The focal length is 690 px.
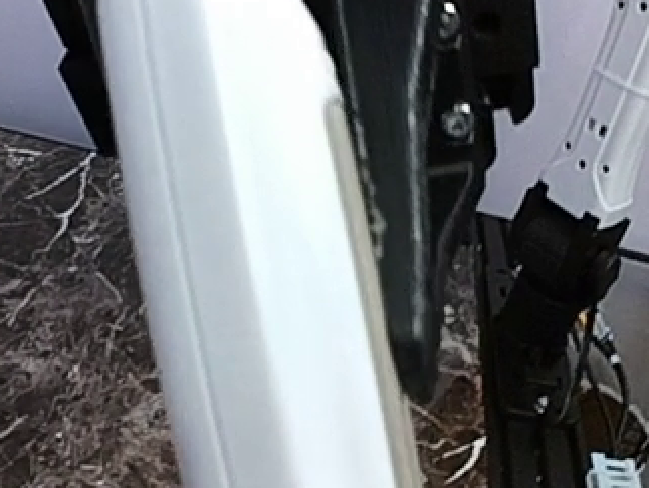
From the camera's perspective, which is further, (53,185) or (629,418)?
(53,185)

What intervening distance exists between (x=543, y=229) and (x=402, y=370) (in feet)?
1.463

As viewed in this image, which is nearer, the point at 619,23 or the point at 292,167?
the point at 292,167

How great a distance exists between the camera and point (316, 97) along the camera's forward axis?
0.074 meters

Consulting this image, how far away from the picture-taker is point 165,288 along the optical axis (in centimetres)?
6.4

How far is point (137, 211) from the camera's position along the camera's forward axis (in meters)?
0.065

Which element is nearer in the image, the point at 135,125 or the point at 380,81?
the point at 135,125

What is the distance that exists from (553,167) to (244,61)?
0.457m

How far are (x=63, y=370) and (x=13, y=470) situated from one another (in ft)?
0.303

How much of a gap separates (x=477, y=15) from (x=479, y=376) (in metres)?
0.447

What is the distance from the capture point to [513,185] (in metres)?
0.767

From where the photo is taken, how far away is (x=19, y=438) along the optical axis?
0.392 m

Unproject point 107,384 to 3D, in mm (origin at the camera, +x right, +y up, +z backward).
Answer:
(-147, -97, -450)

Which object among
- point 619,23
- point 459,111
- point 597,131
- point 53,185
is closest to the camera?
point 459,111

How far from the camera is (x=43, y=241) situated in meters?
0.559

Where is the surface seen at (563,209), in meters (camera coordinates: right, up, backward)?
(0.175, 0.024, -0.485)

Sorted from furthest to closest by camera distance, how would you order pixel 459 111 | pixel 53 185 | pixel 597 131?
pixel 53 185 → pixel 597 131 → pixel 459 111

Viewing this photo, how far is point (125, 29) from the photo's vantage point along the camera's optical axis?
0.064m

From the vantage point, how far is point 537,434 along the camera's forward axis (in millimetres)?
500

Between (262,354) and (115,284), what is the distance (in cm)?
50.1

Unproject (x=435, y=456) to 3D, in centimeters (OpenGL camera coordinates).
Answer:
(7.8, -14.8, -46.1)

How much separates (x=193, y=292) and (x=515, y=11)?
101mm

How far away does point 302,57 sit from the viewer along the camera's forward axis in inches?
2.88
